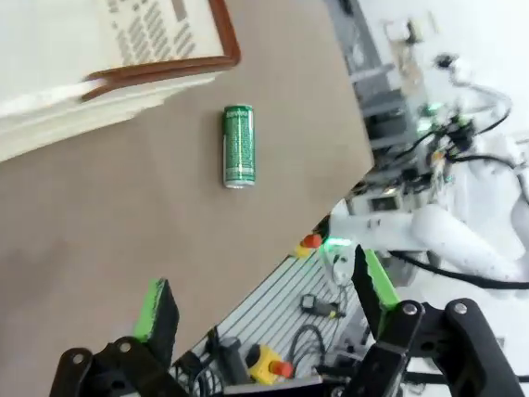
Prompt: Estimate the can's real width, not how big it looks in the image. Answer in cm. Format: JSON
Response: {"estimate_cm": 5.2}

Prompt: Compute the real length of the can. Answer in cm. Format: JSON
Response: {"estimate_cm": 13.3}

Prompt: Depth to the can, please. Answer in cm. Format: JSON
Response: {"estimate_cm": 52.8}

